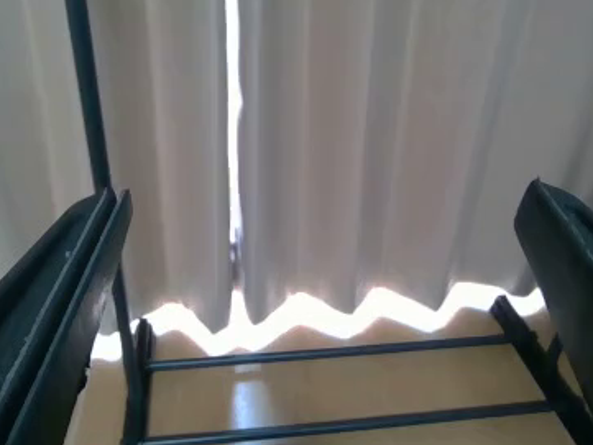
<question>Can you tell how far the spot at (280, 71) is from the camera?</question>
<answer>81.6 centimeters</answer>
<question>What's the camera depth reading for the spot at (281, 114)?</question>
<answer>85.5 centimeters</answer>
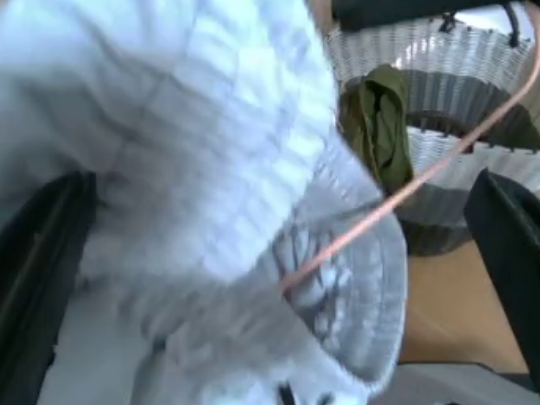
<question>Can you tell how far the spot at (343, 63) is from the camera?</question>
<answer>115.1 centimeters</answer>
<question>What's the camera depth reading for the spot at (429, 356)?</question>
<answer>115.6 centimeters</answer>
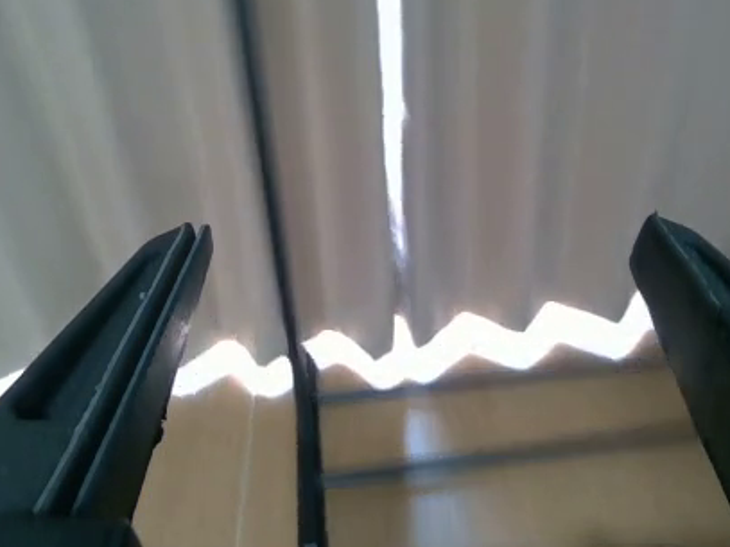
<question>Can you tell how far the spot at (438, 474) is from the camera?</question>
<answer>90.5 centimeters</answer>
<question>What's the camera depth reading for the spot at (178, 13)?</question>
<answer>74.0 centimeters</answer>
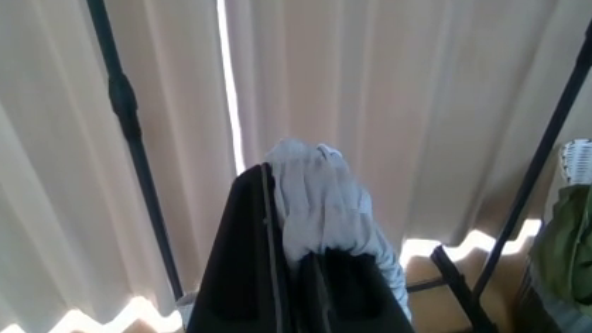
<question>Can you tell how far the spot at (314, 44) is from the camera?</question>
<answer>84.9 centimeters</answer>
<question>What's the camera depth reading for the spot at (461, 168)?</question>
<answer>118.7 centimeters</answer>
